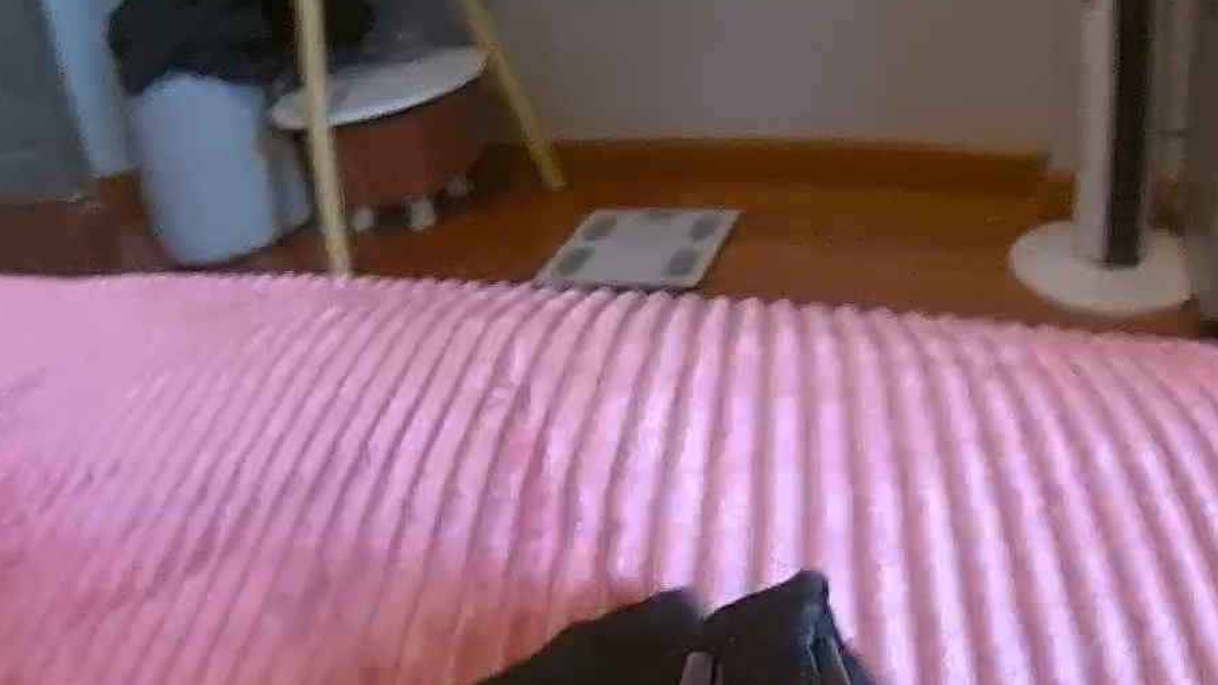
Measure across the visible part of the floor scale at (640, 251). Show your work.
Physical size: about 28.6 cm
Edge pixels: (555, 251), (720, 251)
Apparent size = 720 - 555 = 165 px
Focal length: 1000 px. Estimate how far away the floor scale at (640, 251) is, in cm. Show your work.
Depth = focal length * physical size / apparent size = 1000 * 28.6 / 165 = 173.3 cm
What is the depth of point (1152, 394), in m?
0.30
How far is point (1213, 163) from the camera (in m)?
1.18
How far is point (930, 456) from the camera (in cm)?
28.6
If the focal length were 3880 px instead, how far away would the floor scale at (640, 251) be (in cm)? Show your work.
Depth = focal length * physical size / apparent size = 3880 * 28.6 / 165 = 672.5 cm
